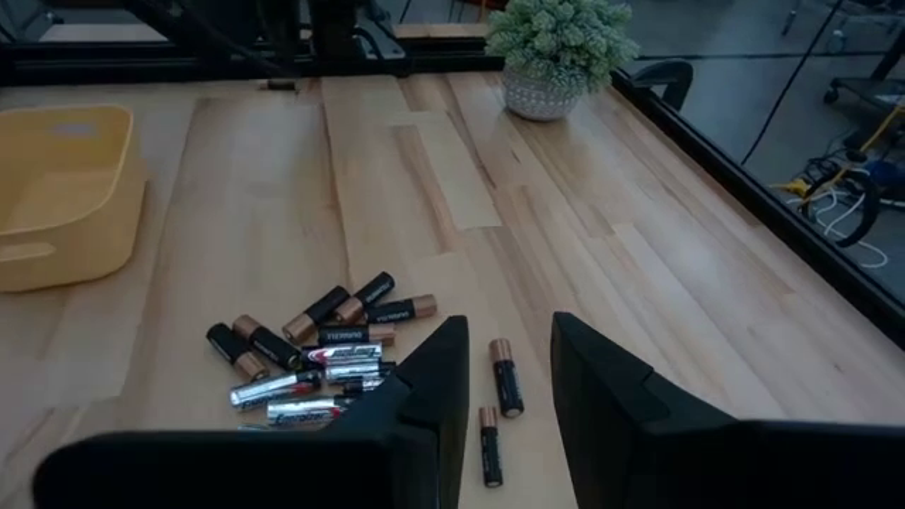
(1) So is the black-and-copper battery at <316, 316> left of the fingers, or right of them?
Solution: left
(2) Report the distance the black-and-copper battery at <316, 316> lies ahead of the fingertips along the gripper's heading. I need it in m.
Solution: approx. 0.175 meters
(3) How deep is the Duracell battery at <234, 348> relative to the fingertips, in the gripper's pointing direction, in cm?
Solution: approx. 14.5 centimeters
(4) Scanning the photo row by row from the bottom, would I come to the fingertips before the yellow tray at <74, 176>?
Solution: yes
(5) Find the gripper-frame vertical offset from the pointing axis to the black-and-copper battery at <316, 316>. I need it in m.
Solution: down: 0.088 meters
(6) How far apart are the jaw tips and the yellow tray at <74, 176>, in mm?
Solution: approx. 443 millimeters
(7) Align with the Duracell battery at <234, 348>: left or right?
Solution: left
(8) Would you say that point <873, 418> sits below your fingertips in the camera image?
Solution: yes
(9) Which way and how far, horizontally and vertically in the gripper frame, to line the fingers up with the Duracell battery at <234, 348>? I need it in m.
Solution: left: 0.146 meters, down: 0.094 meters
